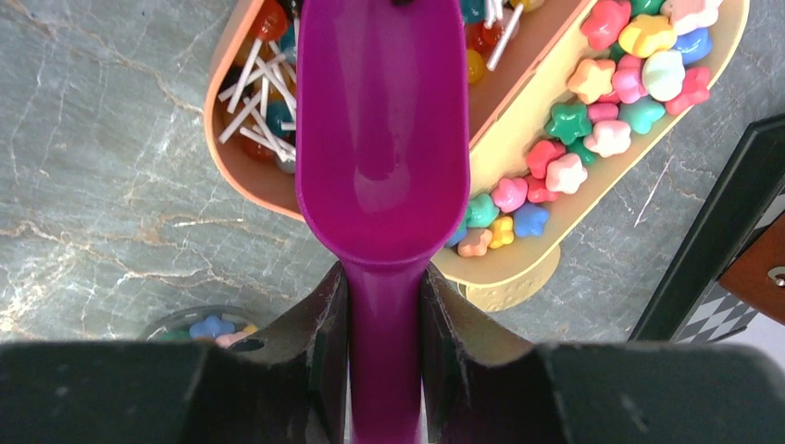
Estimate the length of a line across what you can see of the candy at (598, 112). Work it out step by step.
Physical size ≈ 1.6 cm
Opposite edges: (587, 114), (618, 109)
Size in the image = √((618 − 587)² + (114 − 109)²) = 31 px
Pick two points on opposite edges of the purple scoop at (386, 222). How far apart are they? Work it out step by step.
Physical size ≈ 5.1 cm
Opposite edges: (306, 222), (456, 222)
Size in the image = 456 − 306 = 150 px
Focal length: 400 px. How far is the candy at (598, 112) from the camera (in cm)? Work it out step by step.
Distance = focal length × physical size / size in the image = 400 × 1.6 / 31 = 20.6 cm
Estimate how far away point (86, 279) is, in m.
0.200
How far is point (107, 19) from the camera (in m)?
0.141
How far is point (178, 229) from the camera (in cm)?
20.0
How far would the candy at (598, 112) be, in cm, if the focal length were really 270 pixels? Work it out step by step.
Distance = focal length × physical size / size in the image = 270 × 1.6 / 31 = 13.9 cm
